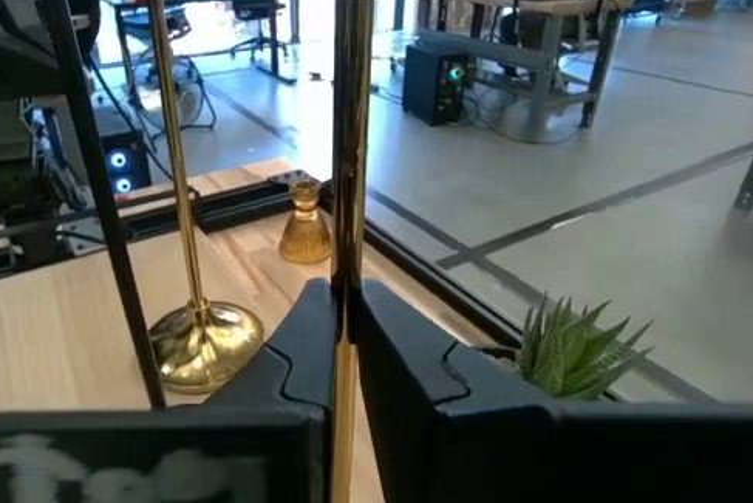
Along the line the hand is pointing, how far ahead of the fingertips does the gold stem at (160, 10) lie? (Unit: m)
0.115 m
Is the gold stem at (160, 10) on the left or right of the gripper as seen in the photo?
left
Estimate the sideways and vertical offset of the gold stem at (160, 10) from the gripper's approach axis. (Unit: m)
left: 0.068 m, then up: 0.064 m
